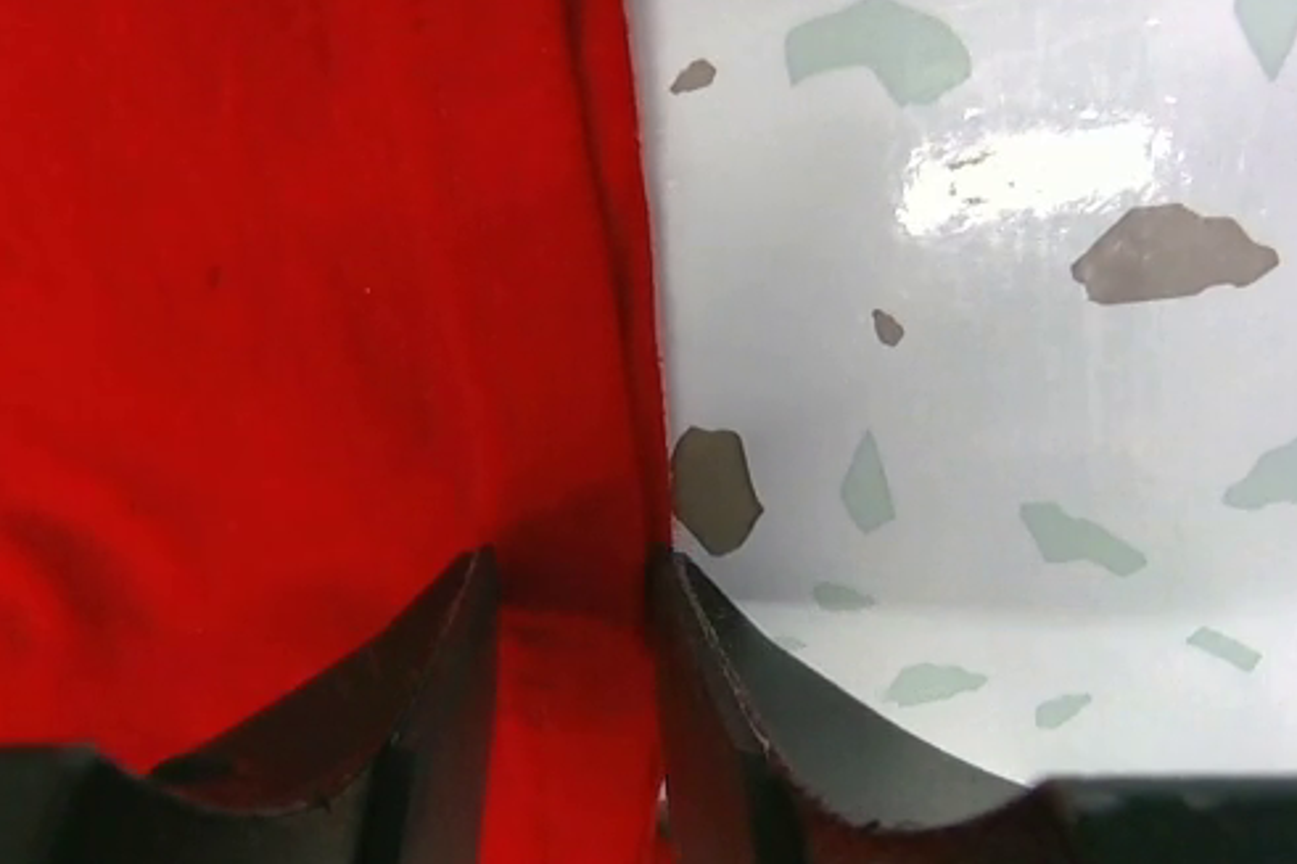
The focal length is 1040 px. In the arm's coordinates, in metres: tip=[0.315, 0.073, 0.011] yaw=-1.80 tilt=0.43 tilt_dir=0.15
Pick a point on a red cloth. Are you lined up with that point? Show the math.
Red cloth: at (180, 223)
Spot straight below the gripper: (571, 577)
Offset right in the picture ≈ -0.048 m
Offset up in the picture ≈ 0.050 m
Picture right, in the arm's axes = (cos(yaw), sin(yaw)) = (cos(-1.80), sin(-1.80)) = (-0.227, -0.974)
Picture up, in the arm's axes = (-sin(yaw), cos(yaw)) = (0.974, -0.227)
Move = offset right × picture right + offset up × picture up = -0.048 × (-0.227, -0.974) + 0.050 × (0.974, -0.227) = (0.060, 0.035) m
Goal = tip + move = (0.315, 0.073) + (0.060, 0.035) = (0.375, 0.108) m
Length of the move = √(0.060² + 0.035²) = 0.069 m
Lined up (within 0.02 m)? 0.069 ≥ 0.02, so no
